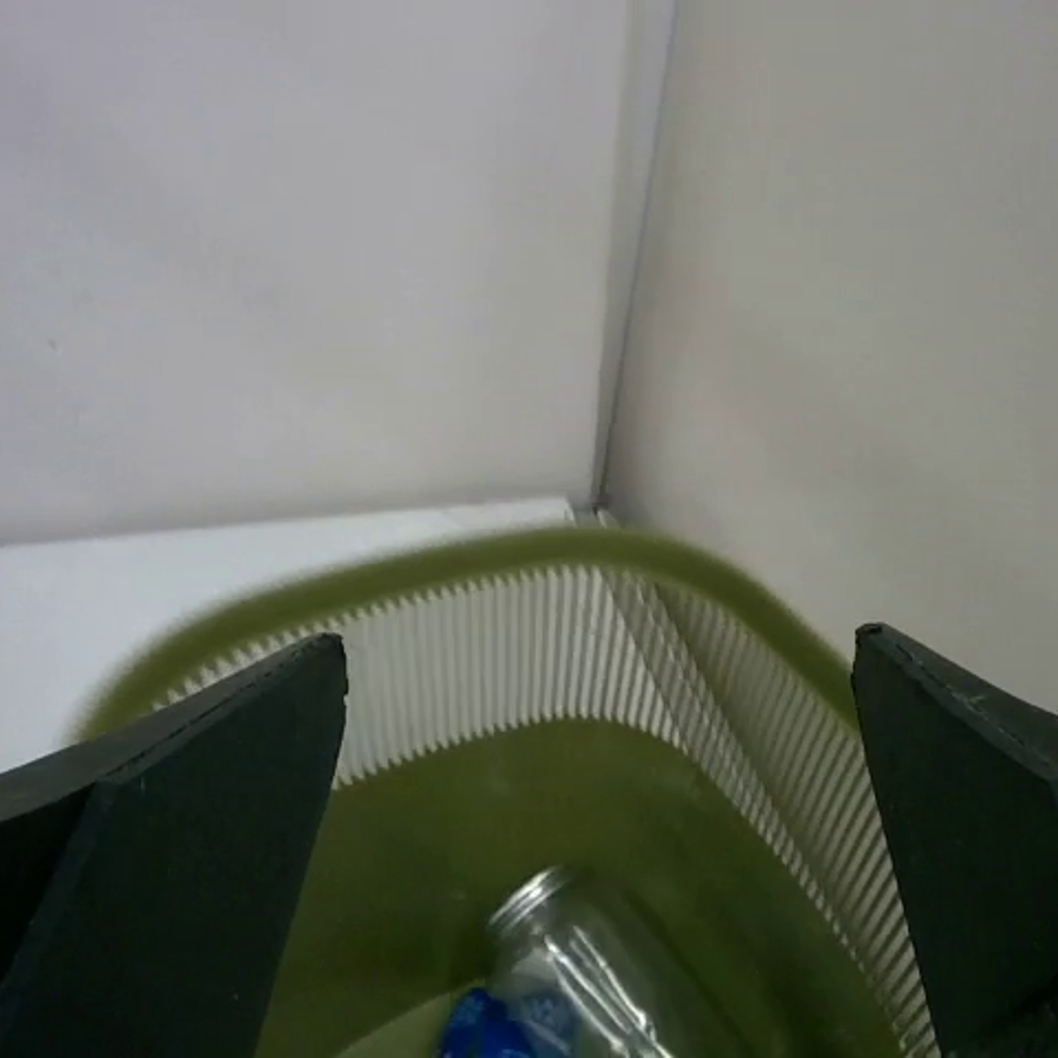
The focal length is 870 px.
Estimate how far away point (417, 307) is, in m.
0.764
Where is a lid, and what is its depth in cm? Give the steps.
Position in the image: (554, 880)
Edge pixels: (490, 930), (567, 866)
Size in pixels = √((567 - 490)² + (930 - 866)²) = 100 px
True size ≈ 4.5 cm
Depth = focal length · true size / size in pixels = 870 · 4.5 / 100 = 39.1 cm
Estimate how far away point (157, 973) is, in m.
0.089
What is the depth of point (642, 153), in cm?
76.4
